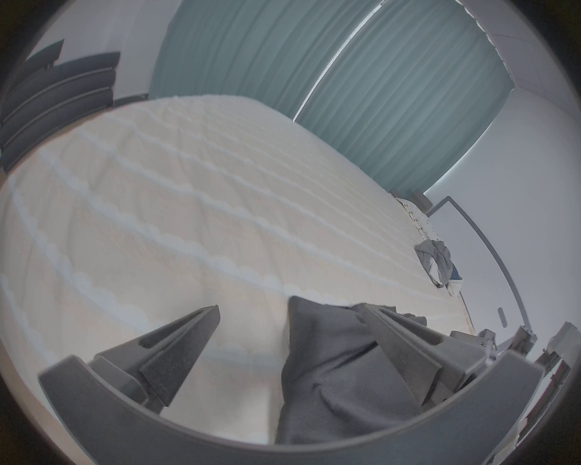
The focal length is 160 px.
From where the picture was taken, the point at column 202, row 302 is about 11.8 cm away.
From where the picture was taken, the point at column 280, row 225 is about 23.0 cm away.
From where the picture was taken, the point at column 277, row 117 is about 81.5 cm away.
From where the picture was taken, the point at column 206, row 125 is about 30.3 cm away.
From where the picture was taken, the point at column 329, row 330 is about 13.5 cm away.
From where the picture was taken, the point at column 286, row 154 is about 43.2 cm away.
